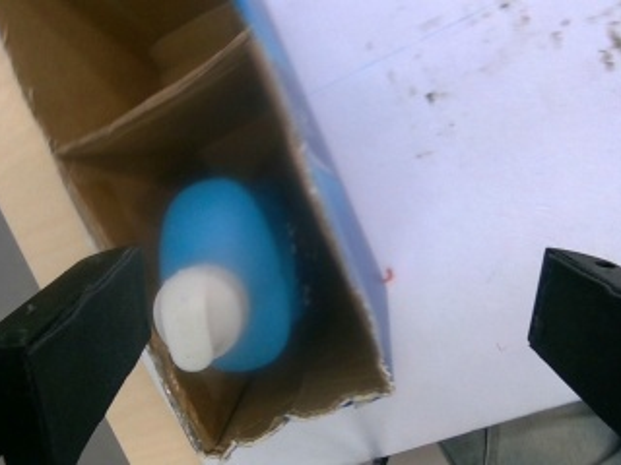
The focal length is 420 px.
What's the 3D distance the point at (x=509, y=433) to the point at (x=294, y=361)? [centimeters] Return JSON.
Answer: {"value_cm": 31.3}
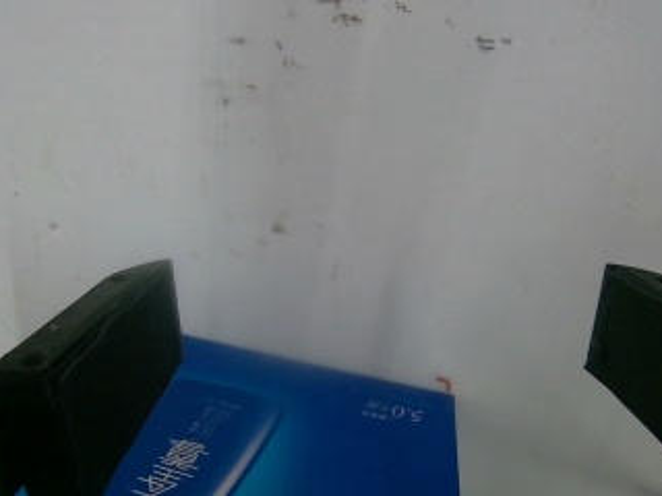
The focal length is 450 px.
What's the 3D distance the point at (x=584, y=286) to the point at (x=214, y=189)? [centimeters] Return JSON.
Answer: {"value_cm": 21.2}
